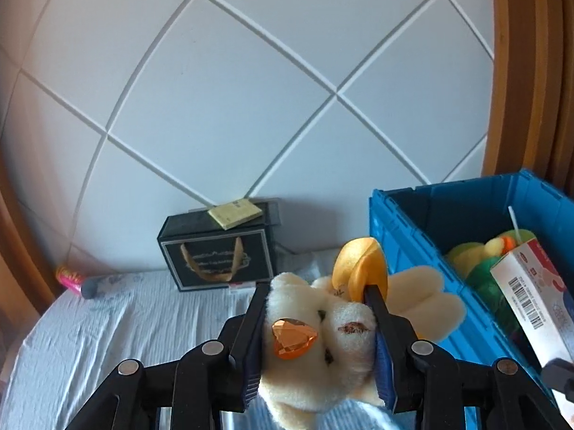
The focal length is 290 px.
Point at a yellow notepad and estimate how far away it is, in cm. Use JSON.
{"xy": [235, 213], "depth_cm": 67.9}
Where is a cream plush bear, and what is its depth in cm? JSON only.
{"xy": [319, 347], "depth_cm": 9.2}
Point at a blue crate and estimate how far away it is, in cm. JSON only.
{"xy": [399, 234], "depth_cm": 40.9}
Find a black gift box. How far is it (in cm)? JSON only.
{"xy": [218, 252], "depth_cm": 66.7}
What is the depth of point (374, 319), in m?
0.096
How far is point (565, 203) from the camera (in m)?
0.439
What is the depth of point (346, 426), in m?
0.413
